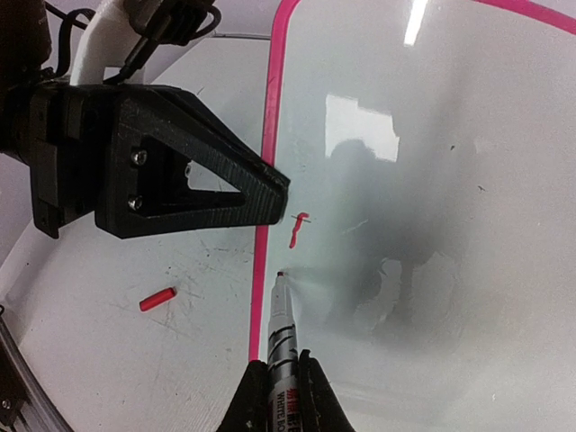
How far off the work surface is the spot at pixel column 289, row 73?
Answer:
roughly 221 mm
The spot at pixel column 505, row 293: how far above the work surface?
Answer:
roughly 163 mm
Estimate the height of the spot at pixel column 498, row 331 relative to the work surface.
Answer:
roughly 147 mm
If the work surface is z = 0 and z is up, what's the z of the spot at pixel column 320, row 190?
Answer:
roughly 185 mm
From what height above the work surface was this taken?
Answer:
roughly 283 mm
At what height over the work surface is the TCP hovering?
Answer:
roughly 178 mm
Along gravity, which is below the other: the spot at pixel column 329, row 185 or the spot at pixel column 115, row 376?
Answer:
the spot at pixel column 115, row 376
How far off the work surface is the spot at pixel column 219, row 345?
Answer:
roughly 0 mm
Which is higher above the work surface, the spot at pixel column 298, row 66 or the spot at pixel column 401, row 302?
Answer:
the spot at pixel column 298, row 66
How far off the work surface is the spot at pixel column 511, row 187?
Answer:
roughly 199 mm
